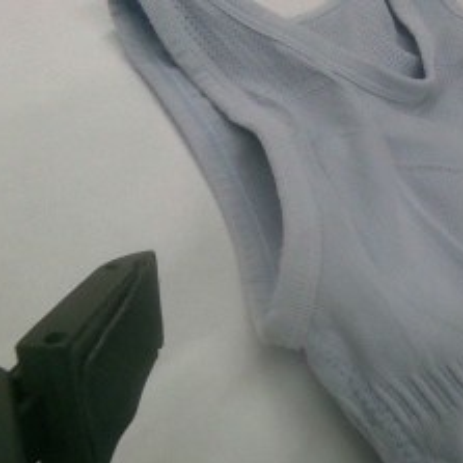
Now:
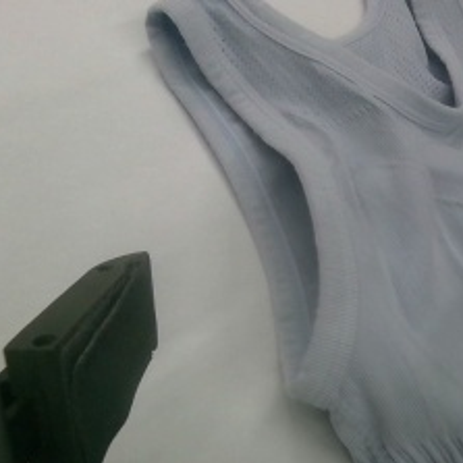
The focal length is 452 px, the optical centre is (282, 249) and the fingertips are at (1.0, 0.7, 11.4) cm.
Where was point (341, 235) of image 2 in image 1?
[304, 198]
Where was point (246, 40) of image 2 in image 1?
[208, 19]
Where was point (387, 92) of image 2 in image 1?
[346, 67]
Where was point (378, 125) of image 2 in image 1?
[336, 97]
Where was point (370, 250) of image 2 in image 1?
[336, 214]
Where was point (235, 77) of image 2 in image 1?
[199, 56]
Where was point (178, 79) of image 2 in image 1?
[142, 57]
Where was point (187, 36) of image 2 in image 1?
[151, 14]
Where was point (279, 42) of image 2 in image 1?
[240, 22]
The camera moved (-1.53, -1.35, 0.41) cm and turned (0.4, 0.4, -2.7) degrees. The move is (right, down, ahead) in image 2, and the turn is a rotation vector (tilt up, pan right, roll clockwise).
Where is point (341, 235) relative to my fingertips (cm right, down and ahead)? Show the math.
Match in image 1: (304, 198)
Lens distortion: small
With the camera's turn undone = (304, 198) rotated by (-0.4, -0.4, 2.7) degrees = (303, 202)
Shift in x = 303 - 341 = -38 px
Pixels from centre = 303 - 282 = 21 px
Depth = (focal length * move right - pixels from centre * move ahead) / shift = (452 * (-1.53) - 21 * 0.41) / (-38) = (-691.56 - 8.61) / (-38) = -700.17 / (-38) = 18.4 cm
Right of the camera = (x - centre x) * depth / focal length = (341 - 282) * 18.4 / 452 = 2.4 cm
Down from the camera = (y - centre y) * depth / focal length = (235 - 249) * 18.4 / 452 = -0.6 cm
Offset = (right, down, depth) - fingertips = (2.4, -0.6, 18.4) - (1.0, 0.7, 11.4) = (1.4, -1.3, 7.0) cm
Would the fingertips close on that exact spot? no
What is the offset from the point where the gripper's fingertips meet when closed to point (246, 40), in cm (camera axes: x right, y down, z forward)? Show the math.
Match in image 1: (208, 19)
Lens distortion: small
With the camera's turn undone = (208, 19) rotated by (-0.4, -0.4, 2.7) degrees = (216, 19)
Shift in x = 216 - 246 = -30 px
Pixels from centre = 216 - 282 = -66 px
Depth = (focal length * move right - pixels from centre * move ahead) / shift = (452 * (-1.53) - (-66) * 0.41) / (-30) = (-691.56 - (-27.06)) / (-30) = -664.5 / (-30) = 22.1 cm
Right of the camera = (x - centre x) * depth / focal length = (246 - 282) * 22.1 / 452 = -1.8 cm
Down from the camera = (y - centre y) * depth / focal length = (40 - 249) * 22.1 / 452 = -10.2 cm
Offset = (right, down, depth) - fingertips = (-1.8, -10.2, 22.1) - (1.0, 0.7, 11.4) = (-2.8, -10.9, 10.7) cm
Would the fingertips close on that exact spot? no
